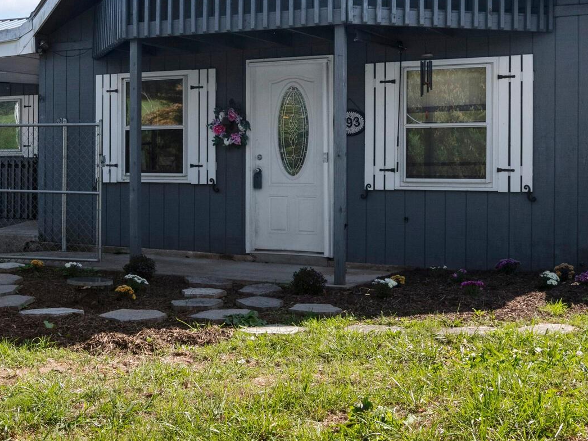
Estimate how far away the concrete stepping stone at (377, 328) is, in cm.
549.8
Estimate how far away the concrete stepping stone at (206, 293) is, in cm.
713.7
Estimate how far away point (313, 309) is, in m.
6.398
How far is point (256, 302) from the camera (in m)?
6.719
